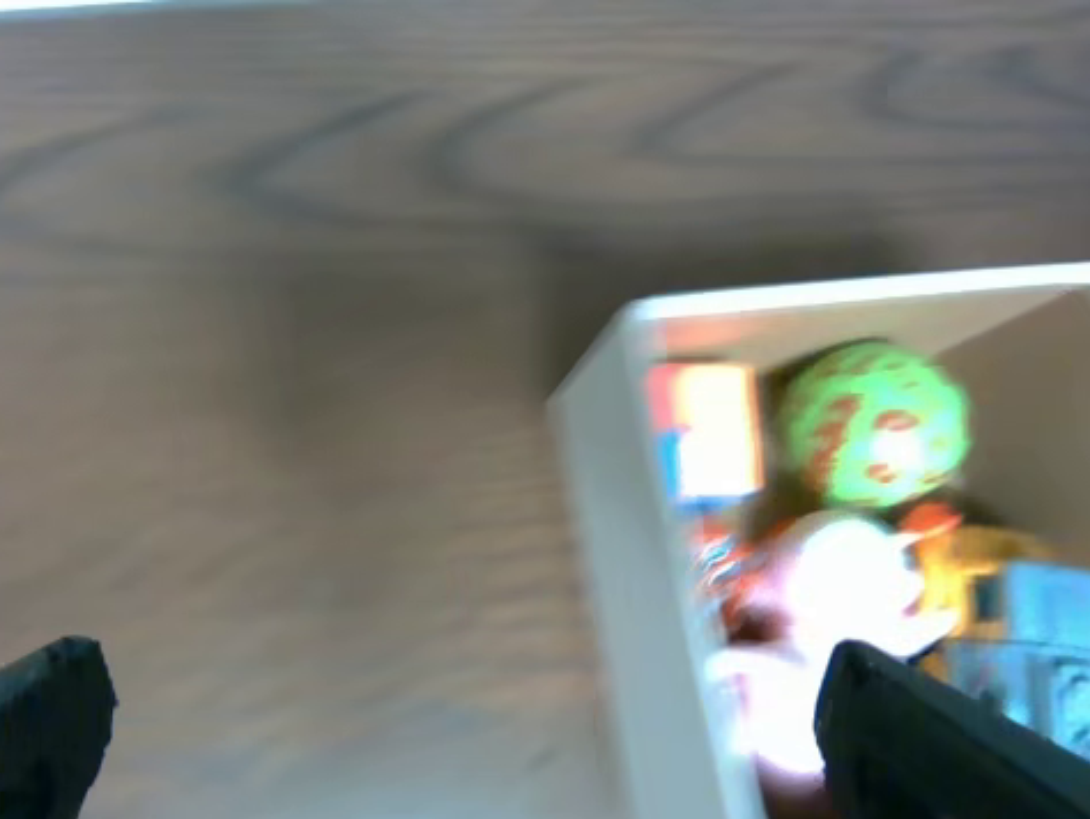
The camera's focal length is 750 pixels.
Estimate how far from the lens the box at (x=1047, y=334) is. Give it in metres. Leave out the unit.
0.282

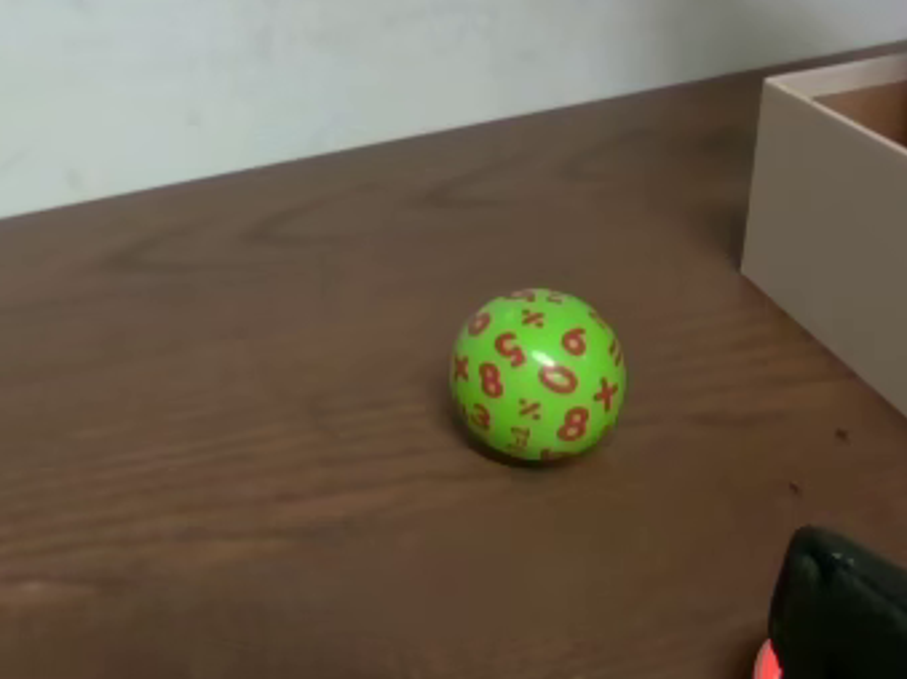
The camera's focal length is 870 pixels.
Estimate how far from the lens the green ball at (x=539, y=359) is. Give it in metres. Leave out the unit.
0.309

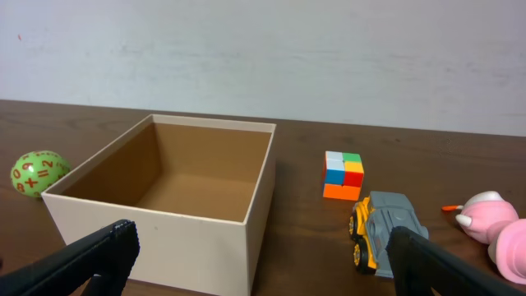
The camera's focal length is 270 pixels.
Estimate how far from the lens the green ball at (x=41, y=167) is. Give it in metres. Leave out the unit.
0.350

